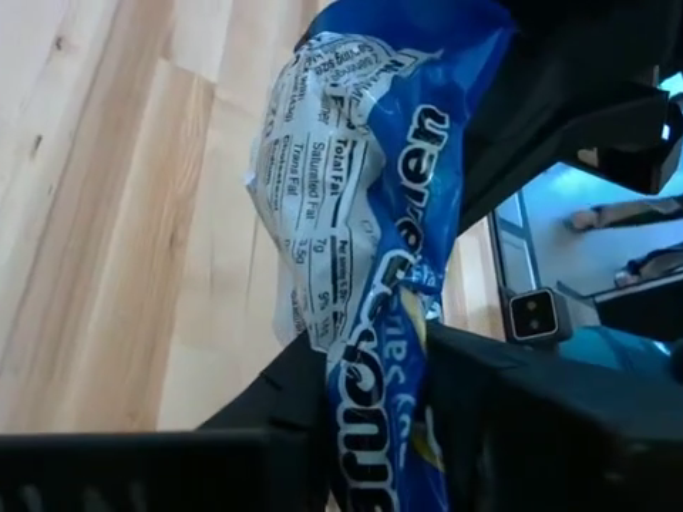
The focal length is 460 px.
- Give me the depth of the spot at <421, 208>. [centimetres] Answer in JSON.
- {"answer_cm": 8.5}
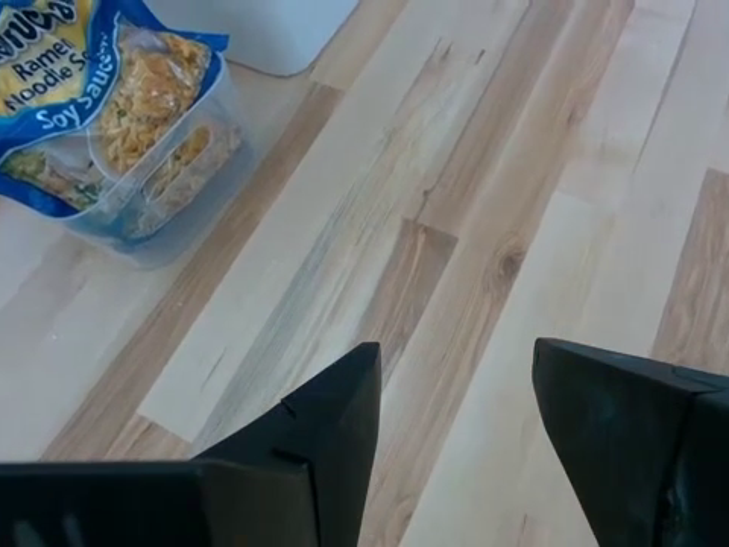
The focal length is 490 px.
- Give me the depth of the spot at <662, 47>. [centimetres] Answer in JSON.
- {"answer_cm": 35.4}
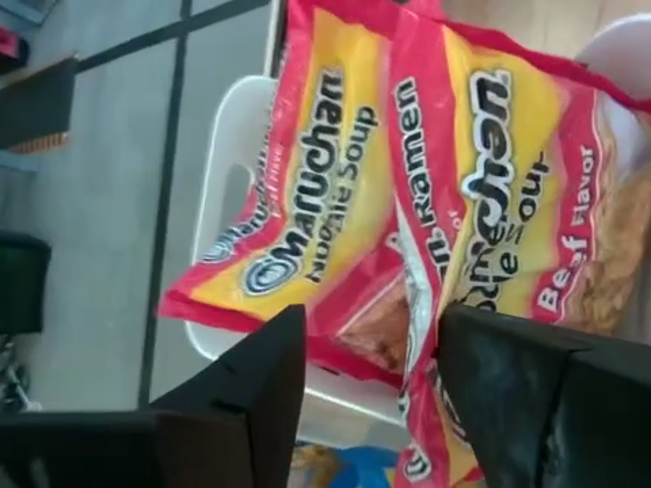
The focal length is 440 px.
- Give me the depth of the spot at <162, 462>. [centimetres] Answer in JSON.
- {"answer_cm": 3.9}
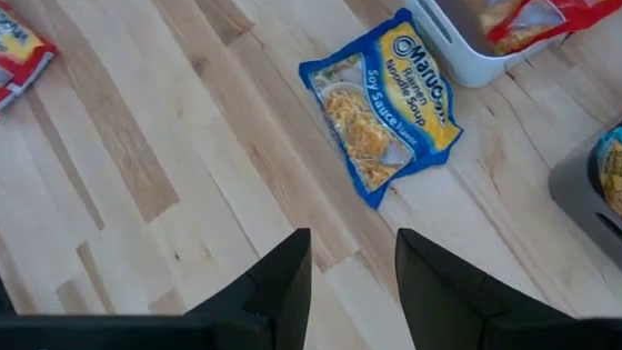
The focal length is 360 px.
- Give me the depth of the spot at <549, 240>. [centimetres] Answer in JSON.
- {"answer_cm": 31.2}
